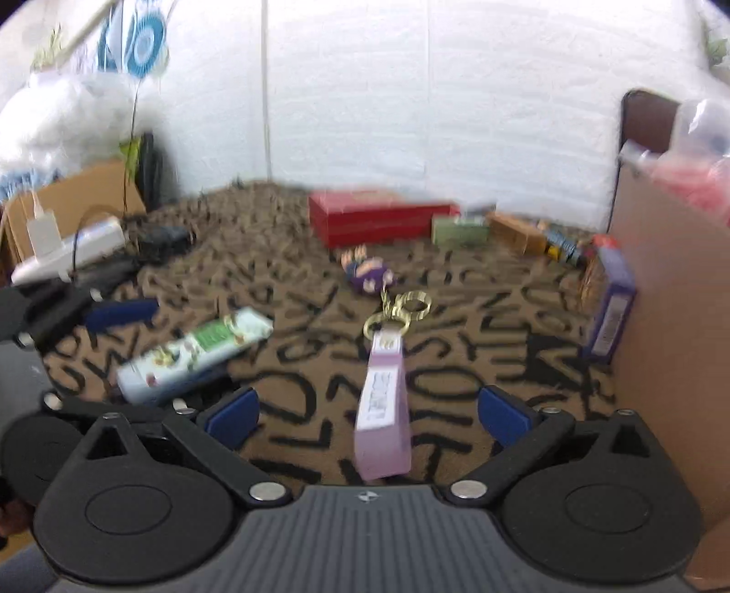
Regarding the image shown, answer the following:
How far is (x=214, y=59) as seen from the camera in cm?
48.1

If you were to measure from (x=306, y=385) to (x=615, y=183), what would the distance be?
1.563 ft

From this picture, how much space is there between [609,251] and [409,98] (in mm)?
381

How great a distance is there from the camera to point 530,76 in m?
0.34

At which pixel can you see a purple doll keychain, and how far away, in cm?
(367, 271), 23.9 cm

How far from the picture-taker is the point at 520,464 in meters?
0.06

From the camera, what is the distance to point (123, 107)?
490 millimetres

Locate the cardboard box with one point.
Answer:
(661,342)

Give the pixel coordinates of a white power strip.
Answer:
[68,251]

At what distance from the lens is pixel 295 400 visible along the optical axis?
145 millimetres

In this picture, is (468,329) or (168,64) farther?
(168,64)

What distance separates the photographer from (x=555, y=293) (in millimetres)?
223

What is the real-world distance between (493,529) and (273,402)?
0.388 ft

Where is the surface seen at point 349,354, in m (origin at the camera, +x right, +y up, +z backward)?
(-0.010, -0.023, -0.172)

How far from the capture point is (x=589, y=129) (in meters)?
0.34

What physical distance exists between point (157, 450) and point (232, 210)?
0.41m

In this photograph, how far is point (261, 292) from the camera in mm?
229

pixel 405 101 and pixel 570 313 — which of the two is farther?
pixel 405 101

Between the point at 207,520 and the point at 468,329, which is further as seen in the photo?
the point at 468,329

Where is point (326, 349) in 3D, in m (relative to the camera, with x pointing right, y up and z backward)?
(-0.023, -0.021, -0.175)
